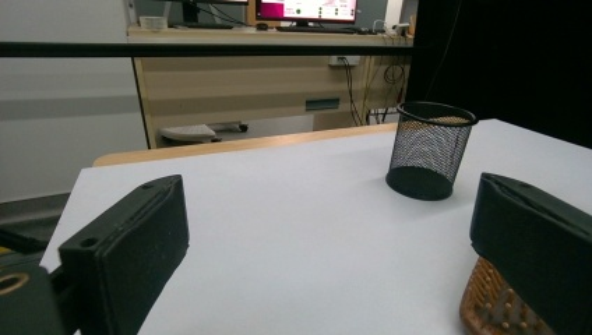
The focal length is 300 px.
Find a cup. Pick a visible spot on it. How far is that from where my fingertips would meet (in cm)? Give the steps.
Where the fingertips would meet: pixel (322, 187), depth ≈ 11.4 cm
Cup: pixel (434, 126), depth ≈ 32.2 cm
Forward = object depth - fingertip depth = 32.2 - 11.4 = 20.8 cm
Right of the fingertips ≈ 13.8 cm
Down from the fingertips ≈ -5.1 cm
Straight-line distance = √(forward² + right² + down²) = √(20.8² + 13.8² + (-5.1)²) = 25.5 cm
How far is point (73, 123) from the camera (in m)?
1.218
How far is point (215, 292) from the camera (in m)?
0.229
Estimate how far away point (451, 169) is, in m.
0.346
